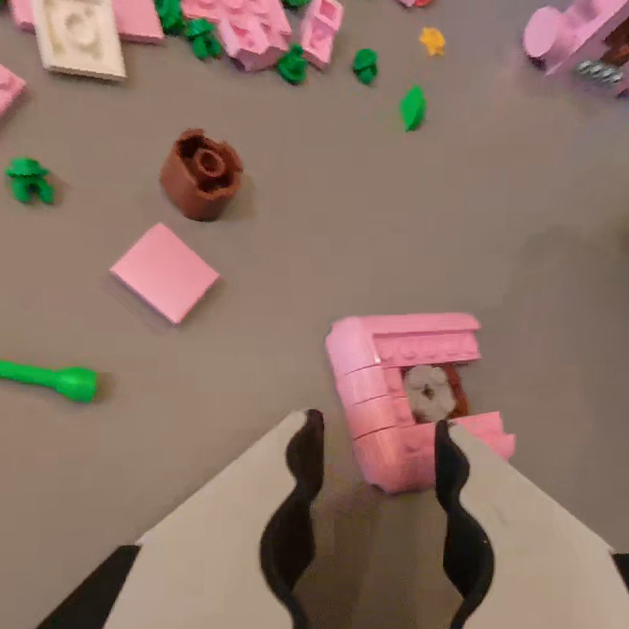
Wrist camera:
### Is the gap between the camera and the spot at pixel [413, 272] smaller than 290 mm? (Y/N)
Y

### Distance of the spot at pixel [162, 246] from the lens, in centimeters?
15.1

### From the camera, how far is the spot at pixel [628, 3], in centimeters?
25.7

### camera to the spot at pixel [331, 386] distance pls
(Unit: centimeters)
16.3

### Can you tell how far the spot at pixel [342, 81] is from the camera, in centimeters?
21.4

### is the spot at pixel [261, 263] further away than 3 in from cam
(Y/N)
Y

